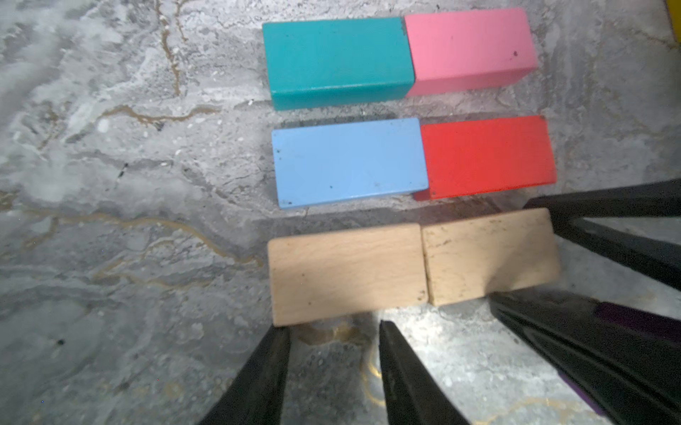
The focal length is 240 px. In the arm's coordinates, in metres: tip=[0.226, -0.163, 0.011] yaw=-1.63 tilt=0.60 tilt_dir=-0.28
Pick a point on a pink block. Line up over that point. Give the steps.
Pink block: pixel (471, 49)
Going straight down, the gripper lands at: (334, 330)
Gap right in the image ≈ 0.058 m
Gap up in the image ≈ 0.113 m
Image right, in the arm's axes = (cos(yaw), sin(yaw)) = (cos(-1.63), sin(-1.63)) = (-0.059, -0.998)
Image up, in the arm's axes = (-sin(yaw), cos(yaw)) = (0.998, -0.059)
Move = gap right × image right + gap up × image up = 0.058 × (-0.059, -0.998) + 0.113 × (0.998, -0.059) = (0.109, -0.065) m
Target = tip + move = (0.226, -0.163) + (0.109, -0.065) = (0.335, -0.228) m
Length of the move = √(0.109² + (-0.065)²) = 0.127 m
Lined up to begin with (within 0.02 m)? 0.127 ≥ 0.02, so no
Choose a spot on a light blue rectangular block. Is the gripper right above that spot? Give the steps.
Light blue rectangular block: pixel (337, 163)
Going straight down, the gripper lands at: (334, 330)
Gap right in the image ≈ -0.001 m
Gap up in the image ≈ 0.063 m
Image right, in the arm's axes = (cos(yaw), sin(yaw)) = (cos(-1.63), sin(-1.63)) = (-0.059, -0.998)
Image up, in the arm's axes = (-sin(yaw), cos(yaw)) = (0.998, -0.059)
Move = gap right × image right + gap up × image up = -0.001 × (-0.059, -0.998) + 0.063 × (0.998, -0.059) = (0.063, -0.003) m
Target = tip + move = (0.226, -0.163) + (0.063, -0.003) = (0.289, -0.166) m
Length of the move = √(0.063² + (-0.003)²) = 0.063 m
Lined up (within 0.02 m)? 0.063 ≥ 0.02, so no
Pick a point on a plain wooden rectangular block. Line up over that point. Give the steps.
Plain wooden rectangular block: pixel (337, 273)
Going straight down, the gripper lands at: (334, 330)
Gap right in the image ≈ 0.000 m
Gap up in the image ≈ 0.025 m
Image right, in the arm's axes = (cos(yaw), sin(yaw)) = (cos(-1.63), sin(-1.63)) = (-0.059, -0.998)
Image up, in the arm's axes = (-sin(yaw), cos(yaw)) = (0.998, -0.059)
Move = gap right × image right + gap up × image up = 0.000 × (-0.059, -0.998) + 0.025 × (0.998, -0.059) = (0.025, -0.001) m
Target = tip + move = (0.226, -0.163) + (0.025, -0.001) = (0.251, -0.164) m
Length of the move = √(0.025² + (-0.001)²) = 0.025 m
Lined up to begin with (within 0.02 m)? 0.025 ≥ 0.02, so no
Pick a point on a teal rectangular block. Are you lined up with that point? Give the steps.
Teal rectangular block: pixel (344, 61)
Going straight down, the gripper lands at: (334, 330)
Gap right in the image ≈ 0.002 m
Gap up in the image ≈ 0.102 m
Image right, in the arm's axes = (cos(yaw), sin(yaw)) = (cos(-1.63), sin(-1.63)) = (-0.059, -0.998)
Image up, in the arm's axes = (-sin(yaw), cos(yaw)) = (0.998, -0.059)
Move = gap right × image right + gap up × image up = 0.002 × (-0.059, -0.998) + 0.102 × (0.998, -0.059) = (0.102, -0.008) m
Target = tip + move = (0.226, -0.163) + (0.102, -0.008) = (0.328, -0.171) m
Length of the move = √(0.102² + (-0.008)²) = 0.102 m
Lined up (within 0.02 m)? 0.102 ≥ 0.02, so no
